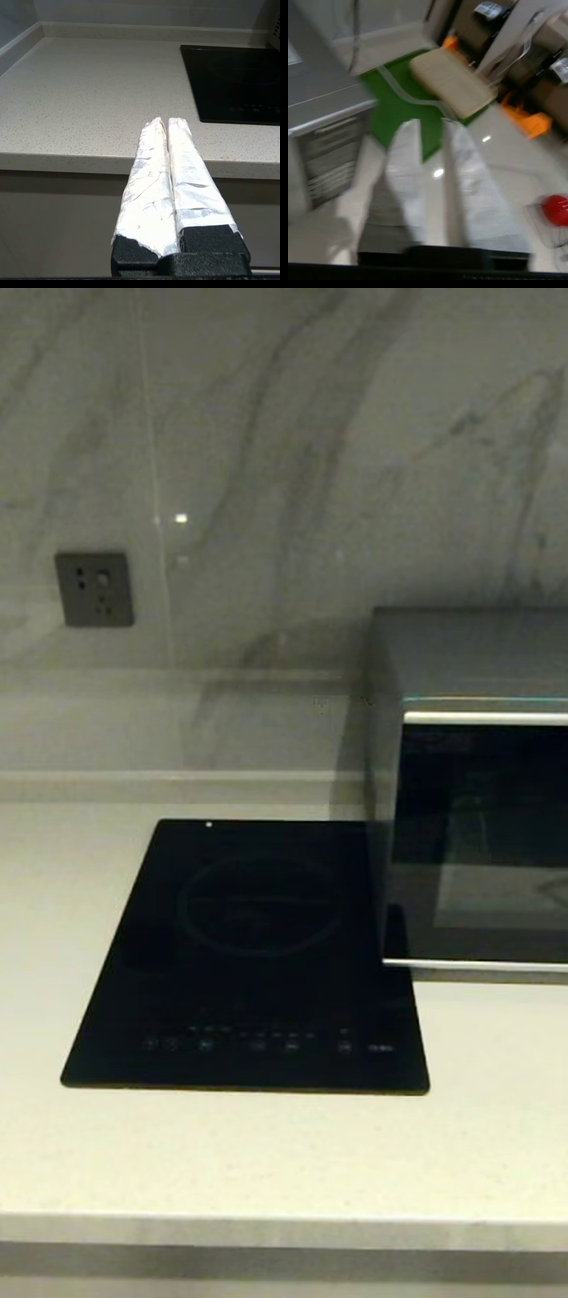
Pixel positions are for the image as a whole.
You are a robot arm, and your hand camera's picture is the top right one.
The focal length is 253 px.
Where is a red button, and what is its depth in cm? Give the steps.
Location: (559, 209)
Opposite edges: (559, 195), (559, 226)
Apparent span = 226 - 195 = 31 px
True span ≈ 7.5 cm
Distance = focal length · true span / apparent span = 253 · 7.5 / 31 = 61.2 cm
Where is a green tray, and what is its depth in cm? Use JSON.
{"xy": [397, 105], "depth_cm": 71.2}
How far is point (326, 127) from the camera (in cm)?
27.5
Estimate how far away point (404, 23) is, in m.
0.885
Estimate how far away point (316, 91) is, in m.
0.283
